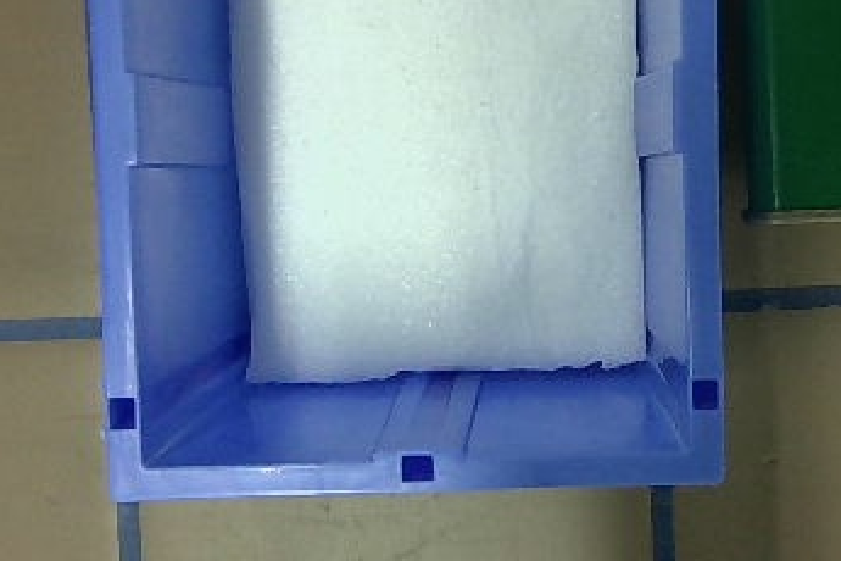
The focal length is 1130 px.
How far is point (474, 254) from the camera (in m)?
0.474
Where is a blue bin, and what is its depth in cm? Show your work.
Position in the image: (193, 430)
Opposite edges: (90, 64), (714, 46)
Apparent size = sqrt((714 - 90)^2 + (64 - 46)^2) = 624 px
Real size: about 20.3 cm
Distance from the camera = focal length * real size / apparent size = 1130 * 20.3 / 624 = 36.8 cm
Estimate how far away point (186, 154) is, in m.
0.416
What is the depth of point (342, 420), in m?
0.422
